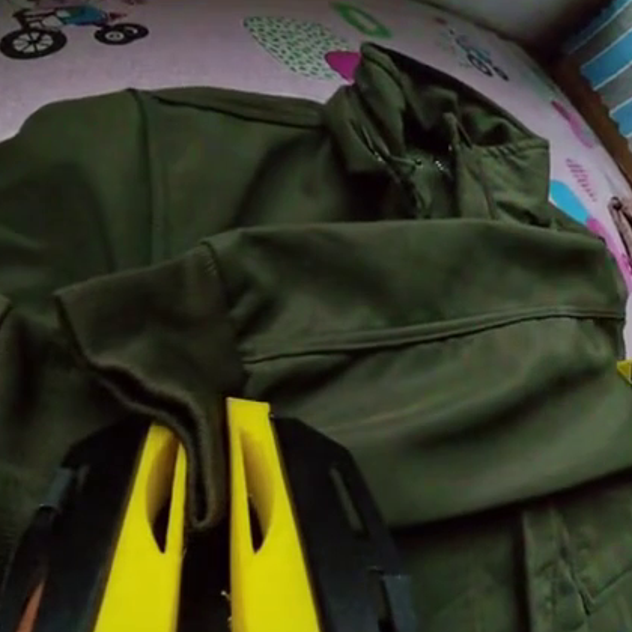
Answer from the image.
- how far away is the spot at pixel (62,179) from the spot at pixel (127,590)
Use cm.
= 20
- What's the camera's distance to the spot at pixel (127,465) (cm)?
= 8
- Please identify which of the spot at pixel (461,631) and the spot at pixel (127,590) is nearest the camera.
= spot at pixel (127,590)
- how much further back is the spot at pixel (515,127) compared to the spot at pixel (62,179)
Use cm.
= 21
